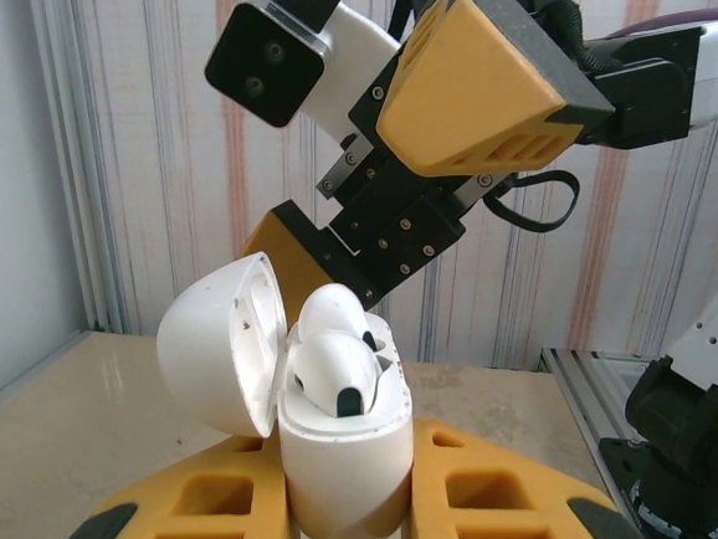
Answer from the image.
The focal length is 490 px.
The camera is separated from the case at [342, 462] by 65 mm.
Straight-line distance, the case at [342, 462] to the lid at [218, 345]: 24 mm.
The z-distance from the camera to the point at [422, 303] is 761 mm.
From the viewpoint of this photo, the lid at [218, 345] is 69 mm away.
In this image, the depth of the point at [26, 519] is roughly 433 mm.
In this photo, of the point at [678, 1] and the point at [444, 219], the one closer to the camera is the point at [444, 219].
